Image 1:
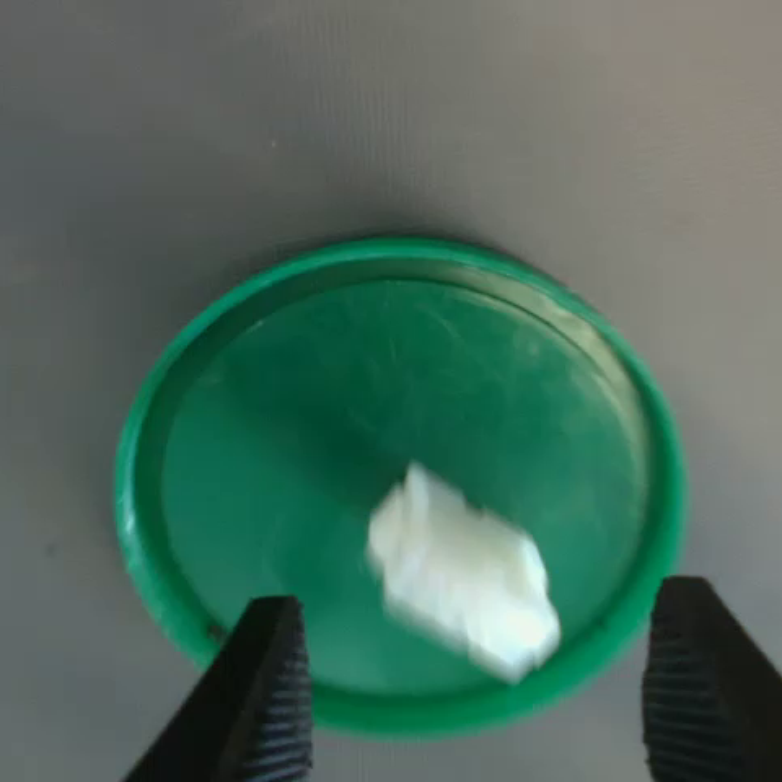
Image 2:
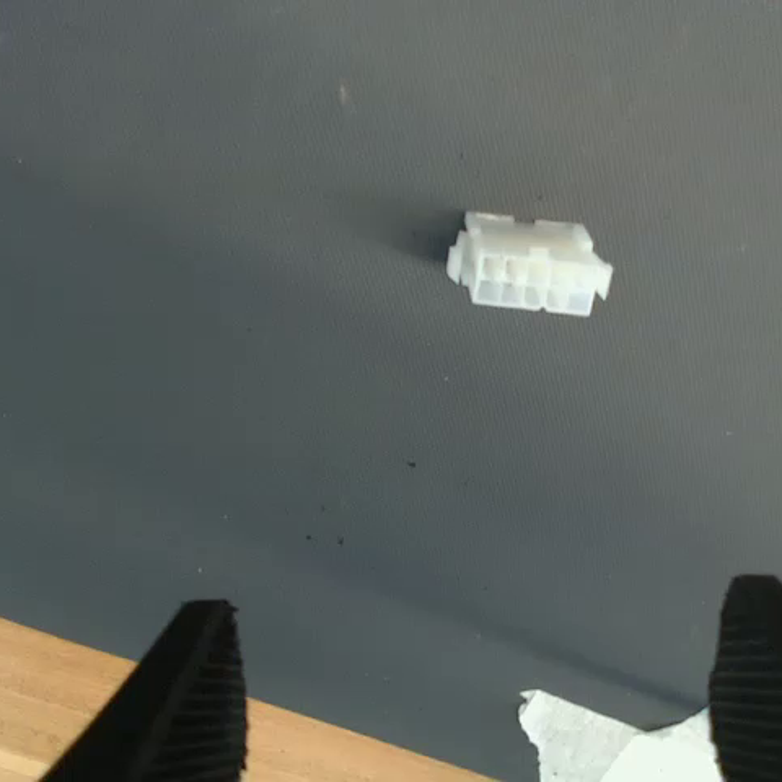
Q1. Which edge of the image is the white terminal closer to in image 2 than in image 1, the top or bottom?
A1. top

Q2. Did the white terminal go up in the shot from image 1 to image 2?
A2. yes

